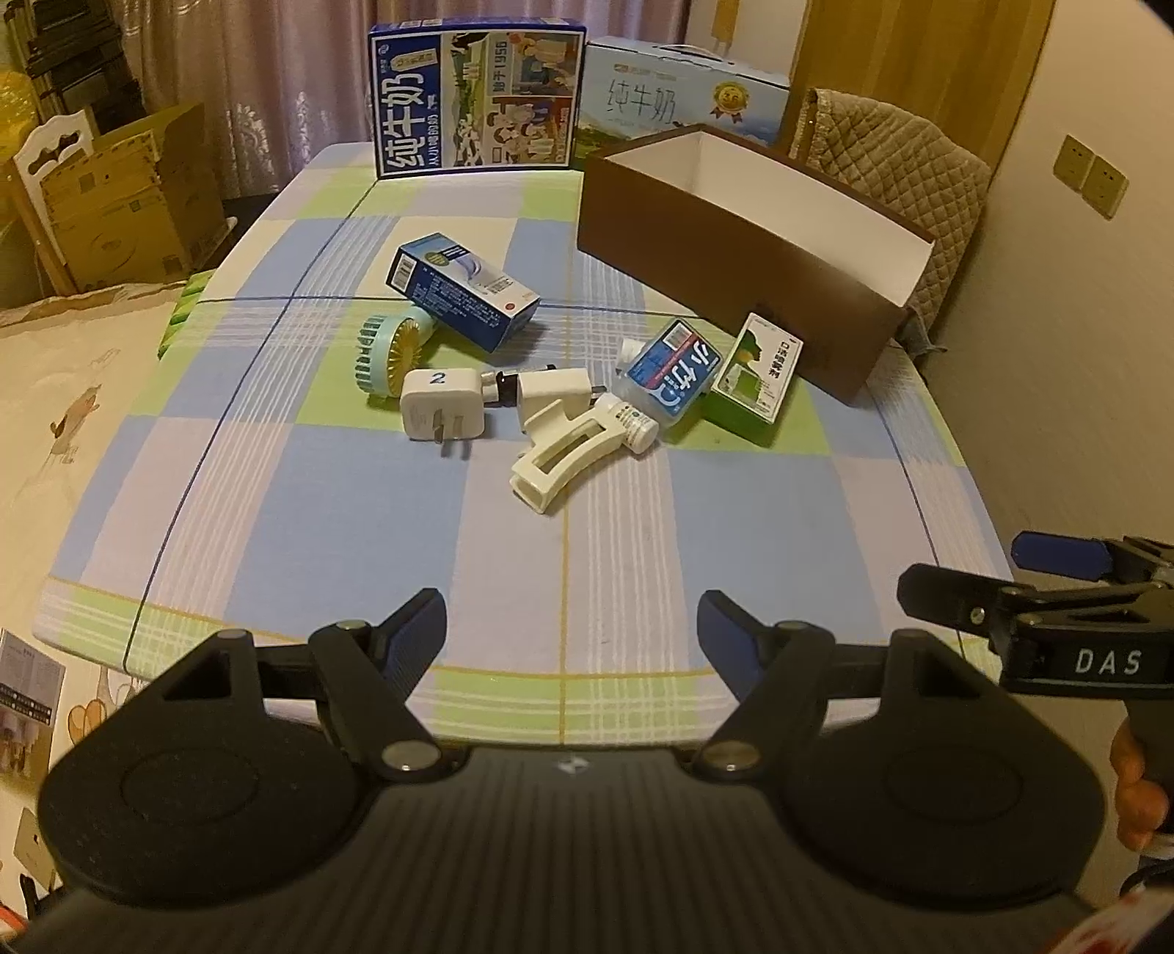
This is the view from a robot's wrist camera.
Q: Placing ten identical items end to end, which would make the shorter row: ten of the brown box at pixel (706, 216) or the white charger block at pixel (442, 405)? Answer in JSON.
A: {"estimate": "the white charger block"}
Q: If someone claimed the white charger block at pixel (442, 405) is smaller than the brown box at pixel (706, 216), would they be in error? Answer in JSON.
A: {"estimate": "no"}
